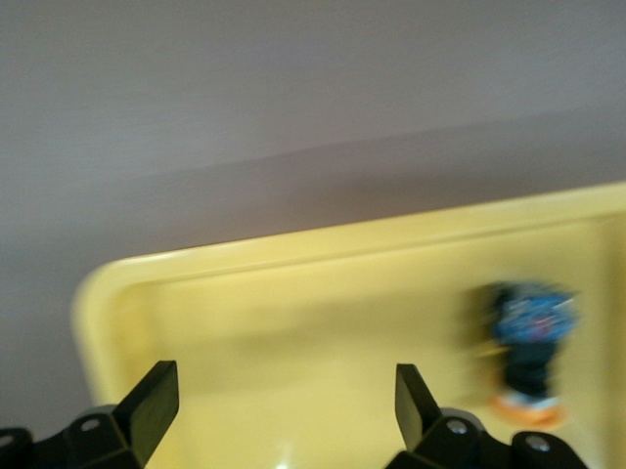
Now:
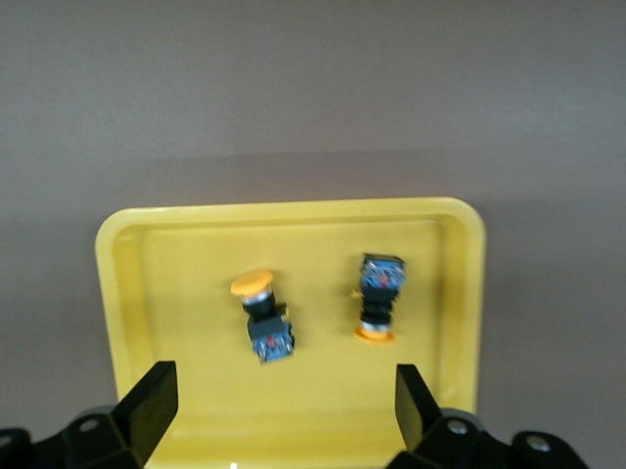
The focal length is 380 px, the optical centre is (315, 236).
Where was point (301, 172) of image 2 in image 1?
[378, 171]
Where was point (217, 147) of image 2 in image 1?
[243, 146]
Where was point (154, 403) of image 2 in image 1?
on the gripper
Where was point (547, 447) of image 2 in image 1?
on the gripper
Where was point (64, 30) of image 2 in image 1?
out of view
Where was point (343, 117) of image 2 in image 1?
[438, 76]
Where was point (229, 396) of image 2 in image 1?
out of view
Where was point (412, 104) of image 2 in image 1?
[548, 39]
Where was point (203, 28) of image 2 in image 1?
out of view
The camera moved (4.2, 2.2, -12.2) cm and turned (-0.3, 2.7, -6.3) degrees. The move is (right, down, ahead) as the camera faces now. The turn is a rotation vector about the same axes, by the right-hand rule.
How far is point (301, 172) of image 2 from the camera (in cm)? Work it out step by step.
Match in image 1: (378, 171)
Lens distortion: small
With the camera's turn undone = (378, 171) rotated by (0.3, -2.7, 6.3) degrees = (367, 176)
Parallax in x = 367 - 301 = 66 px
Pixels from centre = 367 - 315 = 52 px
Depth = (focal length × move right - pixels from centre × move ahead) / parallax = (380 × 4.2 - 52 × (-12.2)) / 66 = (1596 - (-634.4)) / 66 = 2230.4 / 66 = 33.8 cm
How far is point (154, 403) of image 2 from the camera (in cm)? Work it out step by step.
Match in image 1: it moves with the camera, so can't triangulate
Depth ≈ 12.6 cm
